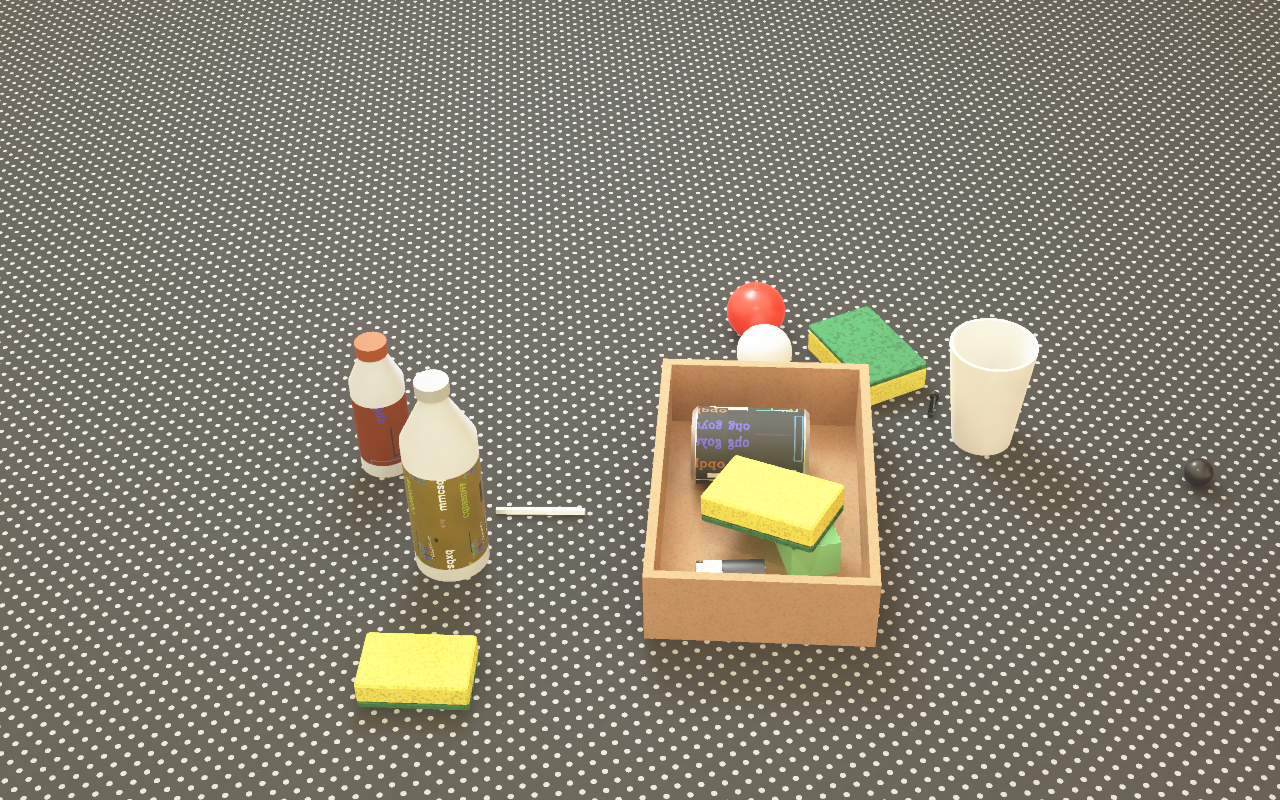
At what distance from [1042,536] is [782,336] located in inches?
13.25

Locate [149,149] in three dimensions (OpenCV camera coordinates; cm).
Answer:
(-61.9, -31.6, 212.3)

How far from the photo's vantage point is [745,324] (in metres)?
1.761

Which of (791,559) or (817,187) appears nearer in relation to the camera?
(791,559)

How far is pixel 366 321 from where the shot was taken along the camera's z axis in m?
1.831

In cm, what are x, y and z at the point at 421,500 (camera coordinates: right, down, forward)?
(-19.0, 8.7, 146.4)

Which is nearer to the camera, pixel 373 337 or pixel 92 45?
pixel 373 337

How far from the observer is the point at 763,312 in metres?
1.754

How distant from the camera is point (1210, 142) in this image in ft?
6.841

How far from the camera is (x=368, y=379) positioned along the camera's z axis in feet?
5.132

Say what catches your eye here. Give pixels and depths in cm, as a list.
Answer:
- can [748, 439]: 156.1 cm
- sponge [870, 348]: 172.4 cm

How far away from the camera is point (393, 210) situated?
6.568 feet

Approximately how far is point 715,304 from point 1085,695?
24.87 inches

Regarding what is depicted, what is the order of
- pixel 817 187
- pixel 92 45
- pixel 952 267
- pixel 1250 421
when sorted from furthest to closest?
pixel 92 45
pixel 817 187
pixel 952 267
pixel 1250 421

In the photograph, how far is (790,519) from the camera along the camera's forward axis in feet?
4.809

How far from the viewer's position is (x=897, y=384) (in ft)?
5.577

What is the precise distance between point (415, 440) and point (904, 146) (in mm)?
911

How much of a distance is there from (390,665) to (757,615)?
1.027ft
